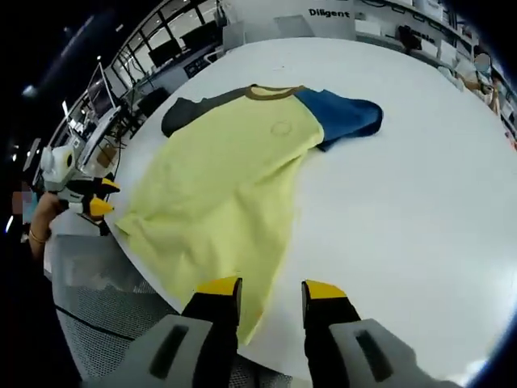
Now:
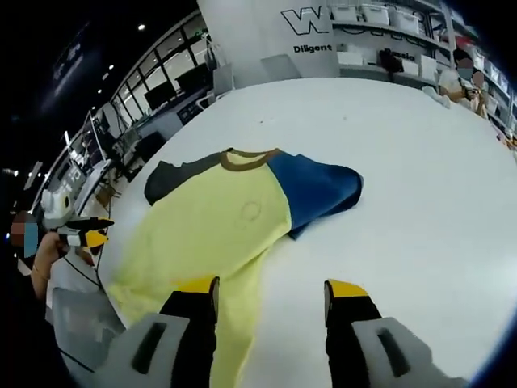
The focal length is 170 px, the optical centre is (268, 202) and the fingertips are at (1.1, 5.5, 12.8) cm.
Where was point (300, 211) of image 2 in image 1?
[329, 128]
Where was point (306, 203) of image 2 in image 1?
[334, 124]
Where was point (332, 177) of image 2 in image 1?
[357, 106]
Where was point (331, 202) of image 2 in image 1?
[357, 124]
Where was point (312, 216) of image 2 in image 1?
[341, 133]
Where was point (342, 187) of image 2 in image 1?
[366, 114]
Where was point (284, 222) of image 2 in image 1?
[318, 132]
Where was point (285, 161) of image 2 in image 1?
[311, 94]
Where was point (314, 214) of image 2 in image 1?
[342, 132]
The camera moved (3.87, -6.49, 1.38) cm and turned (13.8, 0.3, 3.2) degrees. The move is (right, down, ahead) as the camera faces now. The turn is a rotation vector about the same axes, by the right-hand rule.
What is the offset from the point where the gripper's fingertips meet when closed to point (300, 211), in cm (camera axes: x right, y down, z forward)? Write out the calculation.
In image 1: (329, 128)
Lens distortion: too large to triangulate
Depth ~ 21.5 cm
Right of the camera = (x - centre x) * depth / focal length = (300 - 268) * 21.5 / 170 = 4.0 cm
Down from the camera = (y - centre y) * depth / focal length = (211 - 202) * 21.5 / 170 = 1.1 cm
Offset = (right, down, depth) - fingertips = (4.0, 1.1, 21.5) - (1.1, 5.5, 12.8) = (2.9, -4.4, 8.7) cm
Would the fingertips close on that exact spot? no
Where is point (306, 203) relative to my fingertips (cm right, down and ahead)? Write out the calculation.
In image 1: (334, 124)
Lens distortion: too large to triangulate
Depth ~ 21.8 cm
Right of the camera = (x - centre x) * depth / focal length = (306 - 268) * 21.8 / 170 = 4.9 cm
Down from the camera = (y - centre y) * depth / focal length = (203 - 202) * 21.8 / 170 = 0.1 cm
Offset = (right, down, depth) - fingertips = (4.9, 0.1, 21.8) - (1.1, 5.5, 12.8) = (3.8, -5.4, 9.0) cm
Would the fingertips close on that exact spot? no
